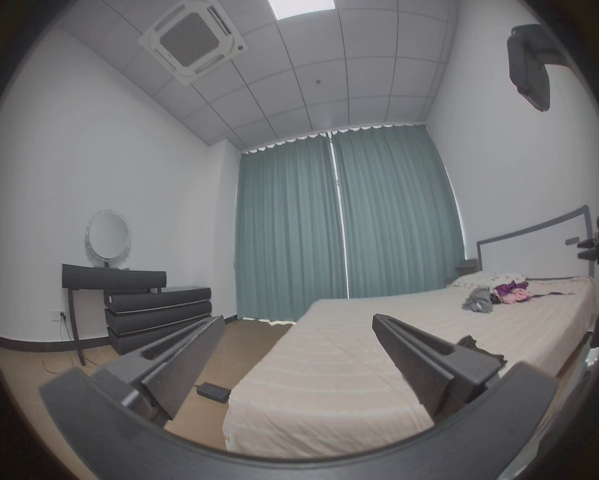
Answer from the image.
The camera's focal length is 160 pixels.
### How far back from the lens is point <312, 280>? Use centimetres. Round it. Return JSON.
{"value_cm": 204}

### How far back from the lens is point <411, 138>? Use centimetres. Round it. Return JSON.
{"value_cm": 195}

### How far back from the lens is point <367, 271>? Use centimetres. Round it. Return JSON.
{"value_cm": 187}

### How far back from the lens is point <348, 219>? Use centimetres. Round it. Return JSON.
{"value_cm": 203}

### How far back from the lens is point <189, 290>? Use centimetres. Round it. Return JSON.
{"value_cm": 159}

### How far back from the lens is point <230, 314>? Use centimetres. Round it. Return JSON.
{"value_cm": 211}

